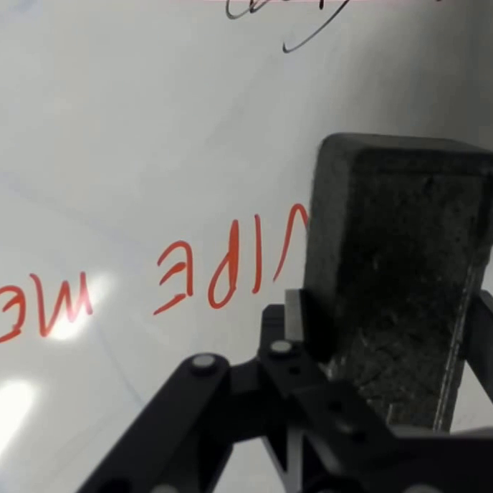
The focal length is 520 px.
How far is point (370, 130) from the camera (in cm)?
24.1
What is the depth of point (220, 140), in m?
0.227
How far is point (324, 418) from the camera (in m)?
0.093
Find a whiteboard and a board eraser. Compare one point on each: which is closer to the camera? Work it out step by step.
Whiteboard: pixel (70, 131), depth ≈ 21.4 cm
Board eraser: pixel (408, 192), depth ≈ 14.0 cm
Depths: 14.0 < 21.4
Closer to the camera: board eraser
